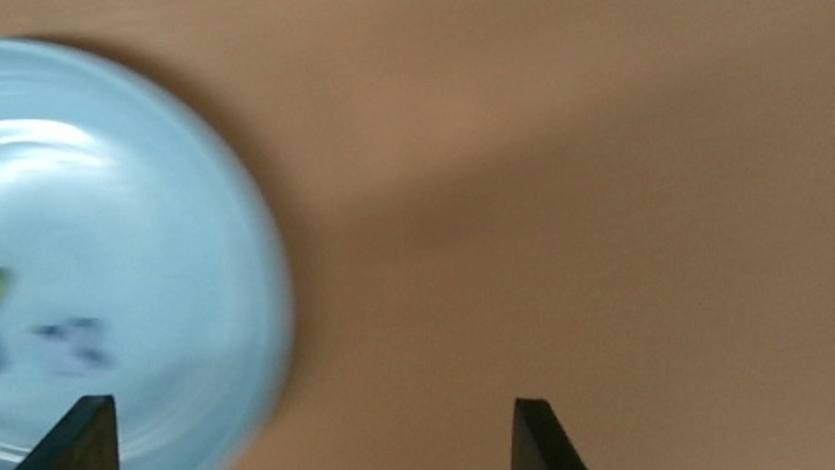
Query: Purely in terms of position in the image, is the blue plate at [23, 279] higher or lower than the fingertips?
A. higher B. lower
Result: A.
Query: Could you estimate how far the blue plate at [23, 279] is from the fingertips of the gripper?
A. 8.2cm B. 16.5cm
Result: B.
